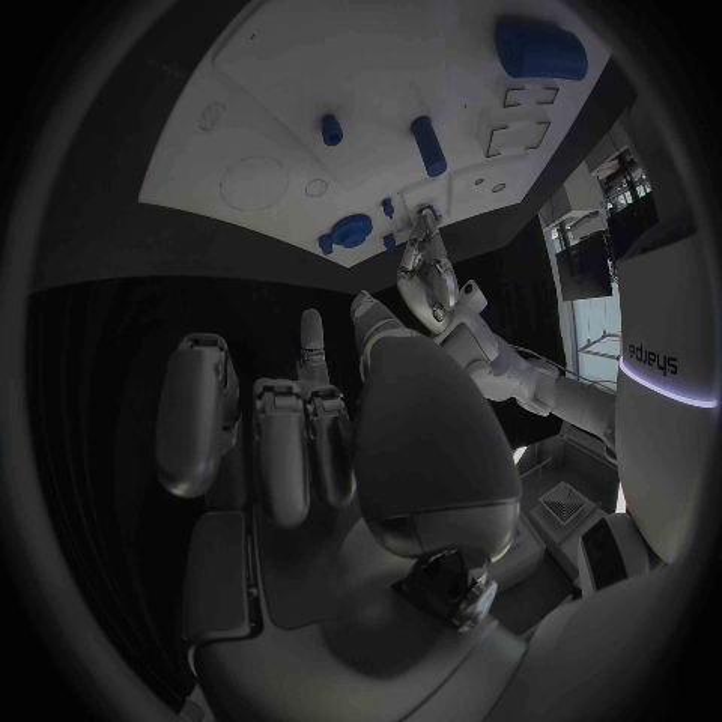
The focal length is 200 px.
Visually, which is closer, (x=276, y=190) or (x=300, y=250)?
(x=276, y=190)

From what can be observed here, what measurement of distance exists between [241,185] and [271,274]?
0.218 m

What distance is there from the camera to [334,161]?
13.4 centimetres

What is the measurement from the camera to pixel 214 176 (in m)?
0.111

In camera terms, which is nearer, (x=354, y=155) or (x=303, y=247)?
(x=354, y=155)

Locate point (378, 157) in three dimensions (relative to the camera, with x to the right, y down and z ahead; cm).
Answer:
(1.9, -14.0, 13.9)

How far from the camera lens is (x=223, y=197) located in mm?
136

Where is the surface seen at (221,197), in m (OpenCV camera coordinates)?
(-0.121, -0.118, 0.135)

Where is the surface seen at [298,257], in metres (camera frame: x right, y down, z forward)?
(-0.098, -0.140, 0.319)

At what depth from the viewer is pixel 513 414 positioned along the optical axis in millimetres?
953

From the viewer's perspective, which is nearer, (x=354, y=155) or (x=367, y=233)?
(x=354, y=155)

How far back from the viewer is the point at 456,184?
204mm

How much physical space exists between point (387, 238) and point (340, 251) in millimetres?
87

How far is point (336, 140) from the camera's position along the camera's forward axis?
10.0cm

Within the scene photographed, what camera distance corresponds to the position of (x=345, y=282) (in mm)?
556

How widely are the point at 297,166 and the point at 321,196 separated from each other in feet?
0.169

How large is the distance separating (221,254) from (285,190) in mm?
126

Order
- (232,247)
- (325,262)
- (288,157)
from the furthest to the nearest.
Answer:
(325,262) → (232,247) → (288,157)

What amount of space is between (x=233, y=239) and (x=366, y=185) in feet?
0.544

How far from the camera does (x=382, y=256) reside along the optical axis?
0.439 m

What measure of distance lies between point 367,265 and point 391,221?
0.188 metres

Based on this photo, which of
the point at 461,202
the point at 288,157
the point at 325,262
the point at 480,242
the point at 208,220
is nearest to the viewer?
the point at 288,157

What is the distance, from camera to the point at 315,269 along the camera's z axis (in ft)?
1.315
